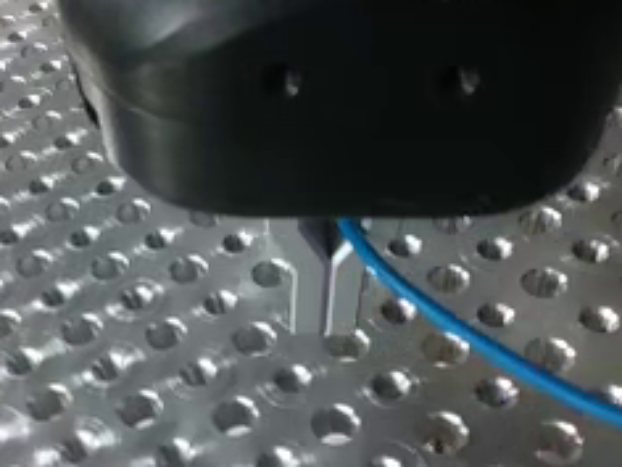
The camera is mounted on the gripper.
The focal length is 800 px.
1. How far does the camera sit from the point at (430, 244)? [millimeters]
It's about 188 mm away.
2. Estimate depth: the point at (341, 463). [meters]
That's 0.148 m.
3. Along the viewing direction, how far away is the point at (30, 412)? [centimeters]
Roughly 16.2 cm from the viewpoint.
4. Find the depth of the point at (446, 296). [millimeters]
The point at (446, 296) sits about 176 mm away.
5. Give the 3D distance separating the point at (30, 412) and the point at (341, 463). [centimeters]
About 6.6 cm.
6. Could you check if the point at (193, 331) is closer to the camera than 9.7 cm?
no
